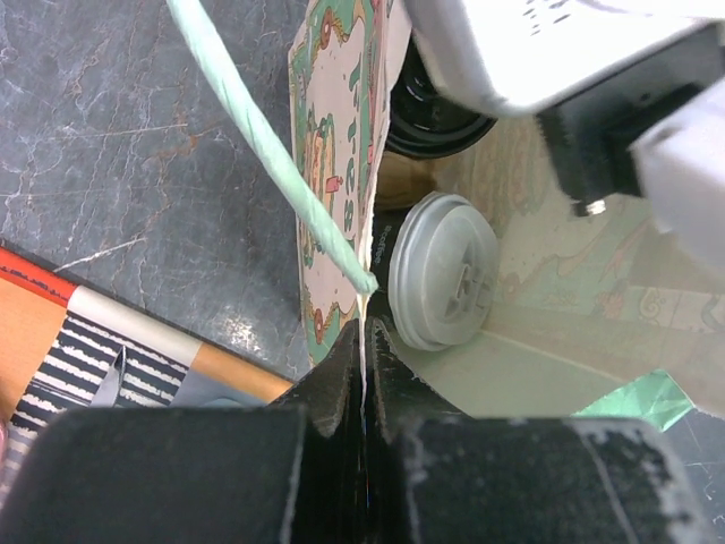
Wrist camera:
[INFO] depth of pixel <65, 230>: 0.31 meters
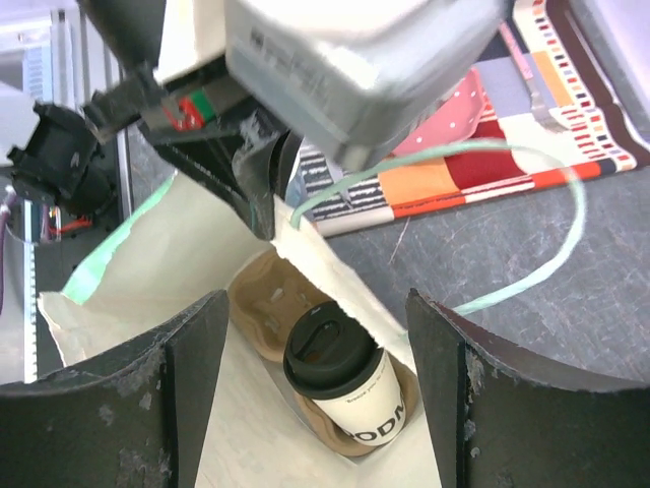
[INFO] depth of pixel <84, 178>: 0.43 meters
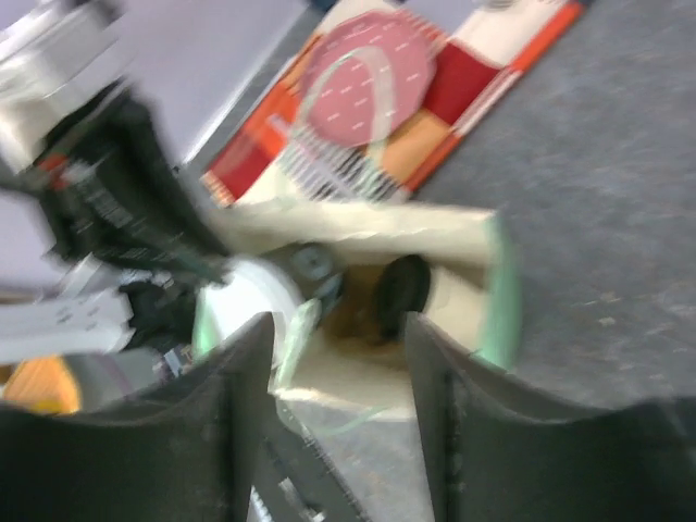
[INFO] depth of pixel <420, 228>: 0.30 meters
